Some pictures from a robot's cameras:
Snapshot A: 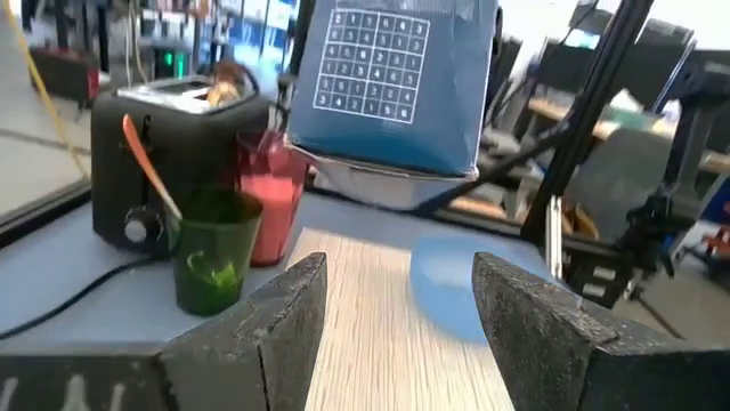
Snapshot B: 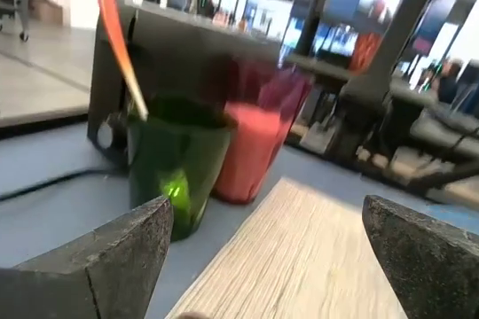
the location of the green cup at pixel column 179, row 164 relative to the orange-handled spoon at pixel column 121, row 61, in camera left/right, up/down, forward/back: 4.7 centimeters right, 7.9 centimeters down and 0.9 centimeters back
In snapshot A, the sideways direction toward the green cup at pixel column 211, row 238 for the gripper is left.
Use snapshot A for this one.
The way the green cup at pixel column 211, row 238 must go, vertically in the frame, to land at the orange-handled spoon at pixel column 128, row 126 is up.
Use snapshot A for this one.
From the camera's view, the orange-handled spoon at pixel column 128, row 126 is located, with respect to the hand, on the left.
